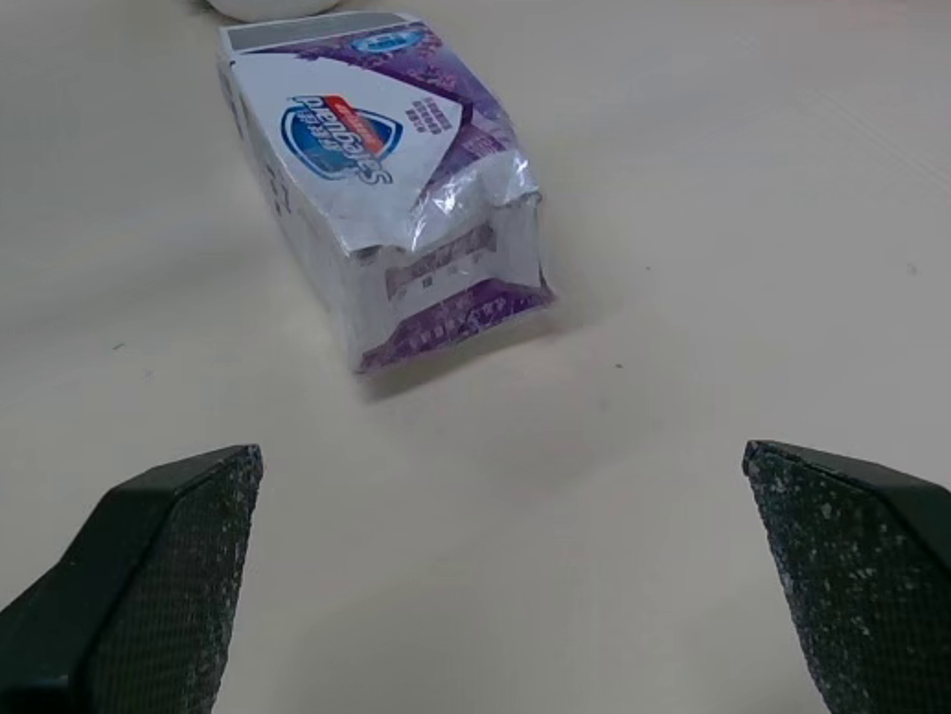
The physical width of the pack comes out to 6 cm.
In camera coordinates, the pack has a depth of 16 cm.
